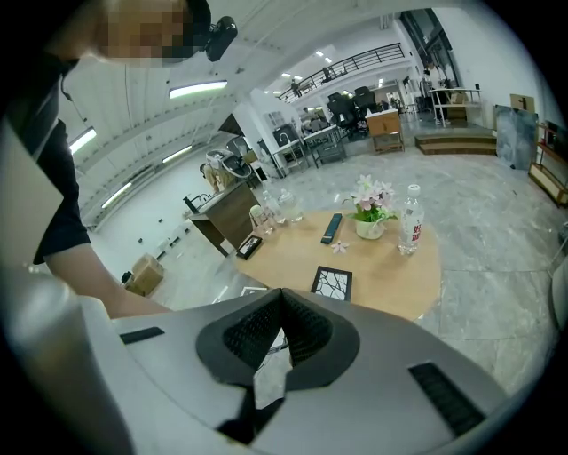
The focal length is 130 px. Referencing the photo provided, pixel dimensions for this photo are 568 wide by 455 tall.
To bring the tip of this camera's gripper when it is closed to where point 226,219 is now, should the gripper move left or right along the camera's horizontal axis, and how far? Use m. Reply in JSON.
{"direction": "left", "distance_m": 0.449}

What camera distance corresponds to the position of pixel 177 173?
4214 millimetres

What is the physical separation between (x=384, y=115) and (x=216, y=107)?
414.8cm

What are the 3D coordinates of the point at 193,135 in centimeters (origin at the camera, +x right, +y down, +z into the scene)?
(-296.1, -290.1, 341.4)

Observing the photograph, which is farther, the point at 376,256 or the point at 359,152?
the point at 359,152

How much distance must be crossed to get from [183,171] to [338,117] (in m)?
5.55

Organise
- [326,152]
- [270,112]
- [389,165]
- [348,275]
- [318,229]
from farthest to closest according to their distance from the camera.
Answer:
[270,112] > [326,152] > [389,165] > [318,229] > [348,275]

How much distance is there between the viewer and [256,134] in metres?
3.73

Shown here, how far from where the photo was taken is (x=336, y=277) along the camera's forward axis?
37.0cm

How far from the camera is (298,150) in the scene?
3.42m

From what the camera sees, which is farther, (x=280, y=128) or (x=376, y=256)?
(x=280, y=128)

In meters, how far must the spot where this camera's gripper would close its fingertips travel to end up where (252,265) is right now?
0.60

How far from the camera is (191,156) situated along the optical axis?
442.4 centimetres

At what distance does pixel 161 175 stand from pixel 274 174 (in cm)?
436.2

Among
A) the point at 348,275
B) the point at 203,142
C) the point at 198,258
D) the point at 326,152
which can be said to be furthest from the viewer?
the point at 203,142

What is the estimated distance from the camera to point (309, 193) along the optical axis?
2.14 metres

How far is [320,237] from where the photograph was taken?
0.59 m

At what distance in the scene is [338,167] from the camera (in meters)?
2.45

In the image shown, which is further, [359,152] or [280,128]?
[280,128]

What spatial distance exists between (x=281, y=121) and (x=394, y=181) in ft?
15.94

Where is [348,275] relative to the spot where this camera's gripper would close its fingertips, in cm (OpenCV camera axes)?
(20.1, 10.2, 25.7)

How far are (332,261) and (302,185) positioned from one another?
7.611 ft

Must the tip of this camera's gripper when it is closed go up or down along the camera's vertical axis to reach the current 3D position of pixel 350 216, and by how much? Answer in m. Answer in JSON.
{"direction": "up", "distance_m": 0.082}

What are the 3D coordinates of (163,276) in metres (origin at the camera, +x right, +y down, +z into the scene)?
(-2.863, 1.263, 2.443)

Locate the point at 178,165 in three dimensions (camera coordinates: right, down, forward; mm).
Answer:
(-4088, -2281, 4203)

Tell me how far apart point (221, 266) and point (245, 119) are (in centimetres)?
426.8

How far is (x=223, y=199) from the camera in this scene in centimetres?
99.3
